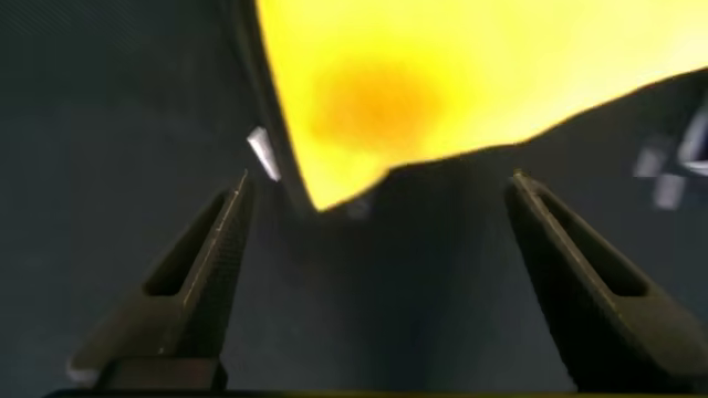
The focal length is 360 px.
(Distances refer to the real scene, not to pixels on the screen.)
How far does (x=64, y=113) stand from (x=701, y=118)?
37.0cm

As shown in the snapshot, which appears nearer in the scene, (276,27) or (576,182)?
(276,27)

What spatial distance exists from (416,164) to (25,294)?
211mm

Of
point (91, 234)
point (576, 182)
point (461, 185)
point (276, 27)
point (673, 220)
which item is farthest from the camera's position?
point (673, 220)

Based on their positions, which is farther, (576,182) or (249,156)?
(576,182)

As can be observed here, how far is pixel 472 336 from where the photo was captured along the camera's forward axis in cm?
26.1

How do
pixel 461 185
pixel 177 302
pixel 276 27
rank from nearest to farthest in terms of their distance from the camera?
pixel 177 302, pixel 276 27, pixel 461 185

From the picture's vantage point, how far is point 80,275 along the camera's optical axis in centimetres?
17.7

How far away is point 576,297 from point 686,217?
282 millimetres

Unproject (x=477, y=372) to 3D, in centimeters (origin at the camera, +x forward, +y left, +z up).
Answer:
(27.5, -10.1, -13.5)

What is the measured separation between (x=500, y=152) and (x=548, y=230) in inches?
5.10

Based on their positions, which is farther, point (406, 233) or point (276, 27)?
point (406, 233)

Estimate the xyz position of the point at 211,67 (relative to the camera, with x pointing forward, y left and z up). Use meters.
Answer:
(0.160, 0.061, 0.058)

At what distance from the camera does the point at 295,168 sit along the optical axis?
0.610ft

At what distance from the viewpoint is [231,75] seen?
0.535ft

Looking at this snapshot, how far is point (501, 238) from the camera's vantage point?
0.235 m

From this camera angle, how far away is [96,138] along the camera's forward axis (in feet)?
0.521

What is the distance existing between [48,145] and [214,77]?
78mm

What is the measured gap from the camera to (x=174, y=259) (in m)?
0.085

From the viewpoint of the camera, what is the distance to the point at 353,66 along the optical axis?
0.153 metres

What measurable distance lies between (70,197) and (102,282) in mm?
47

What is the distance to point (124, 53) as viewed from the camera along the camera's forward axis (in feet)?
0.493

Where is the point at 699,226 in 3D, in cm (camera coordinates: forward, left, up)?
(28.0, -27.8, -2.2)
